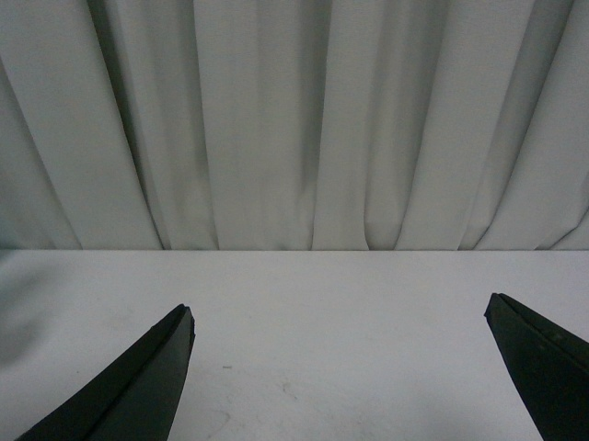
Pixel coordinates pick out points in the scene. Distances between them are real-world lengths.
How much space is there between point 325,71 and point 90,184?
35.5 cm

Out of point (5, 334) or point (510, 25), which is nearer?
point (510, 25)

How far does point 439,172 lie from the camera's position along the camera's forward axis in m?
0.467

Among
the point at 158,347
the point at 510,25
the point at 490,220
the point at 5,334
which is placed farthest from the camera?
the point at 490,220

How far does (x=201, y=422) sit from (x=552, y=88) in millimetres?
512

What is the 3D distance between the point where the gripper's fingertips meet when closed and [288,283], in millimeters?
422

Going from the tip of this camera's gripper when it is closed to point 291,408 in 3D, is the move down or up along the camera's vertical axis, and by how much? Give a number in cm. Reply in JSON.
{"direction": "down", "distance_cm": 15.6}

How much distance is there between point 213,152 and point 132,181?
0.133 meters

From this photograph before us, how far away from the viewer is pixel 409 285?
1.678 feet

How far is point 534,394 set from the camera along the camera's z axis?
82 millimetres

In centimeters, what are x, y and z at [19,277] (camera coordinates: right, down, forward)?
(-40.5, 7.8, 53.4)

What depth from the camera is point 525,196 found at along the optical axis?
0.489 meters

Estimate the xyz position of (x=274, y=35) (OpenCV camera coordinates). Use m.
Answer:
(-0.022, -0.205, 0.393)

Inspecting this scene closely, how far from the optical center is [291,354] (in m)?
0.412

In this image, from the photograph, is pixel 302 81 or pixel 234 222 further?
pixel 234 222

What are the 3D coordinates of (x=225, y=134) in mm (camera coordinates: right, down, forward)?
(-85, -112, 451)

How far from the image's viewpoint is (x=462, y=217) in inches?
20.23

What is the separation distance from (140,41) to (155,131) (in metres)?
0.103

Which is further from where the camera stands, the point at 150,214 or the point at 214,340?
the point at 150,214

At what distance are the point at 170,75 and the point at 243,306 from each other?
29.7 centimetres

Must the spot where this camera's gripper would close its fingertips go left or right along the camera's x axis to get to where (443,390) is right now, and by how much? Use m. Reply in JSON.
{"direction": "right", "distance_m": 0.143}

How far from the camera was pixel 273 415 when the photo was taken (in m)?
0.349

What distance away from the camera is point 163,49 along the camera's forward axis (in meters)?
0.406

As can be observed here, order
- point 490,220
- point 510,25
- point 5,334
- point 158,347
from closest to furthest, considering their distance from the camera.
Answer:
1. point 158,347
2. point 510,25
3. point 5,334
4. point 490,220

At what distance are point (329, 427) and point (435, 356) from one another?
0.485 feet

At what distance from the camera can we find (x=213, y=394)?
1.210ft

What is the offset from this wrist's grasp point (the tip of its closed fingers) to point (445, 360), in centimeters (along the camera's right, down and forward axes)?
(15.9, 12.8, 30.2)
